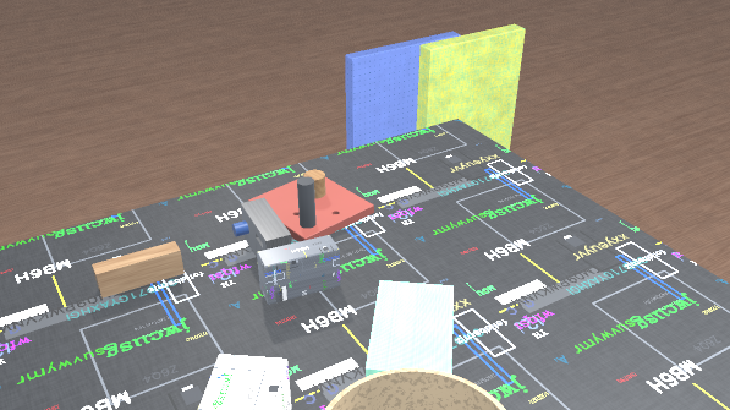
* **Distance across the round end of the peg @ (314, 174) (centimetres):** 2.0 cm
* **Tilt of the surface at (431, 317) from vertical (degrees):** 90°
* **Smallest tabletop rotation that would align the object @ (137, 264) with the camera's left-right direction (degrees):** 29°
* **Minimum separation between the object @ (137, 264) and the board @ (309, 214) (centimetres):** 9.3 cm
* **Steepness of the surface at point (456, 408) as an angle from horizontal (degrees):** 87°
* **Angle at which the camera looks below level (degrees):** 32°
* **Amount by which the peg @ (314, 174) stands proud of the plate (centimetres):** 2.0 cm
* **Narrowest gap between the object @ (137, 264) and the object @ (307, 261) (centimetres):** 6.8 cm
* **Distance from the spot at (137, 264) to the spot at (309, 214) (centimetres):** 14.9 cm
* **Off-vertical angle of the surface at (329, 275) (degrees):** 0°
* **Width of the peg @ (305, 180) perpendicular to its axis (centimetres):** 1.5 cm
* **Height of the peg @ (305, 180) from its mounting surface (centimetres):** 4.3 cm
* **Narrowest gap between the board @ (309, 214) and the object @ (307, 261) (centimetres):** 4.2 cm
